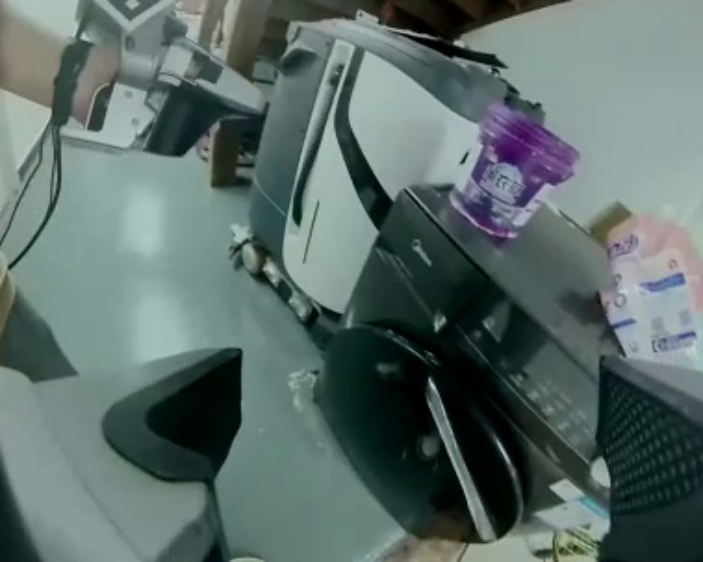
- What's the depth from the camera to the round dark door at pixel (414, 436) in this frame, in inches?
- Roughly 18 inches
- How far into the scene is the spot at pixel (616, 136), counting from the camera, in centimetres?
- Roughly 88 centimetres
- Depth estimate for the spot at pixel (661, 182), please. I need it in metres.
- Roughly 0.79 metres
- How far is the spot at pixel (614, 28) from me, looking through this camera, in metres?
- Roughly 0.64 metres
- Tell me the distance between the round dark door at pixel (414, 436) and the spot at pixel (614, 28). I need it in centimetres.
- Roughly 193 centimetres
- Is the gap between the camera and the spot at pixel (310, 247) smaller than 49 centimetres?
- No
